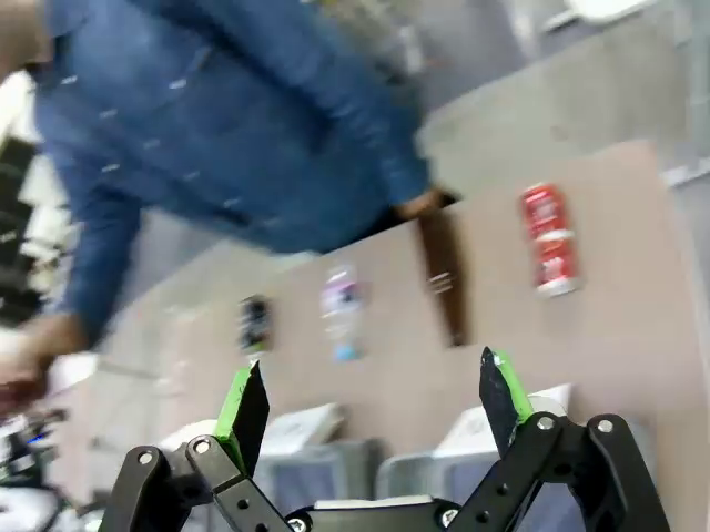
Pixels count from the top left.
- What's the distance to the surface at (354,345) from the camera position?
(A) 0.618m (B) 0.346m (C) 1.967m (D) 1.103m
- A
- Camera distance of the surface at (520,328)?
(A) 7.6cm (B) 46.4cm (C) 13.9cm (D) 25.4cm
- B
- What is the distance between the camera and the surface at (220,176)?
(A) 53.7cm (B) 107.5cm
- A
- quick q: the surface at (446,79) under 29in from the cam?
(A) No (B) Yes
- A
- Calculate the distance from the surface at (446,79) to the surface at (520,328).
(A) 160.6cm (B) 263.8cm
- A
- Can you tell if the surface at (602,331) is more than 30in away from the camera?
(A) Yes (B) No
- B
